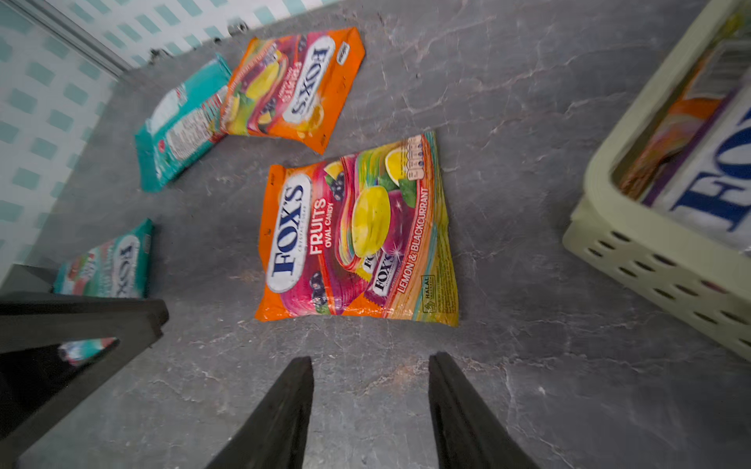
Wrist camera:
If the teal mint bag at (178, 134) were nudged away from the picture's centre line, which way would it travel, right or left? Left.
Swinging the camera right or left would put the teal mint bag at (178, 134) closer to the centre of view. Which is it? Left.
